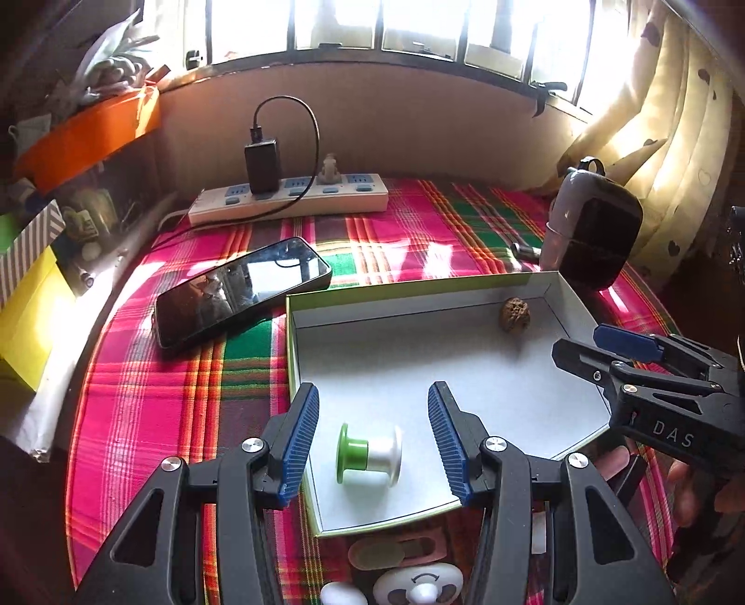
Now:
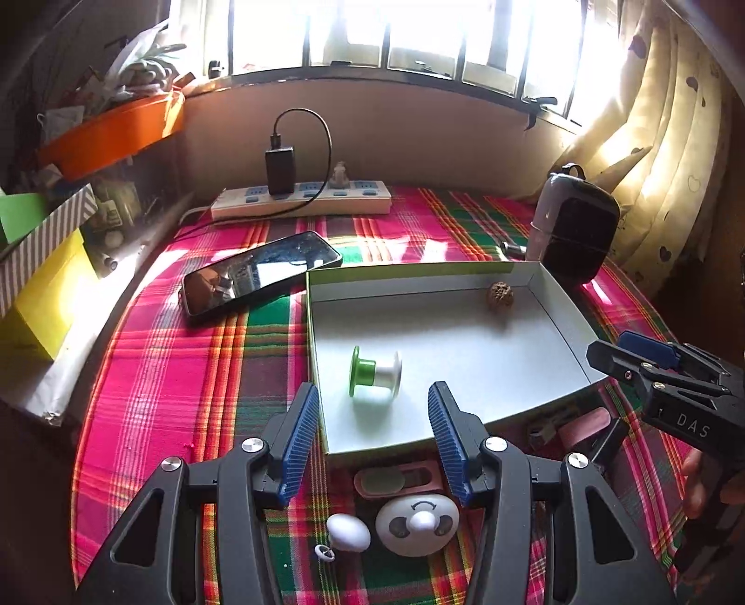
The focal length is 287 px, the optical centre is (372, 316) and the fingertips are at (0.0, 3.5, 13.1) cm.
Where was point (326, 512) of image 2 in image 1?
[320, 576]
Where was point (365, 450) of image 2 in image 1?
[360, 529]
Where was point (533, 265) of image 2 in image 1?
[550, 274]
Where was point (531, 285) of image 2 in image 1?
[548, 296]
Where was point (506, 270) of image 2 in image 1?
[521, 282]
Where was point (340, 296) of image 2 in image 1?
[329, 321]
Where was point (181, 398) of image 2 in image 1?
[158, 445]
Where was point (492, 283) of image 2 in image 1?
[507, 299]
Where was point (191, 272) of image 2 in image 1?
[165, 290]
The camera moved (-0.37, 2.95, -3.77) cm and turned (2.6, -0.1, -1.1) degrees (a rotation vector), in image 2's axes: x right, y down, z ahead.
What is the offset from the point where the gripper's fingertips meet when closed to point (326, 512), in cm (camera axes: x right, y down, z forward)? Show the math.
Match in image 1: (320, 576)
Lens distortion: too large to triangulate
Depth by eye ≈ 13.4 cm
Right of the camera ≈ -2.6 cm
Down from the camera ≈ 11.1 cm
From the fingertips = (right, down, depth) − fingertips = (-2.6, 11.1, 13.4) − (0.0, 3.5, 13.1) = (-2.6, 7.6, 0.3) cm
If I closed now, would that point be between the fingertips? no
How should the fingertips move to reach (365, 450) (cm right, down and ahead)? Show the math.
Match in image 1: (360, 529)
Lens distortion: too large to triangulate
Depth by eye ≈ 13.0 cm
Right of the camera ≈ -0.3 cm
Down from the camera ≈ 6.6 cm
From the fingertips = (right, down, depth) − fingertips = (-0.3, 6.6, 13.0) − (0.0, 3.5, 13.1) = (-0.3, 3.1, -0.1) cm
If I closed now, would that point be between the fingertips? no
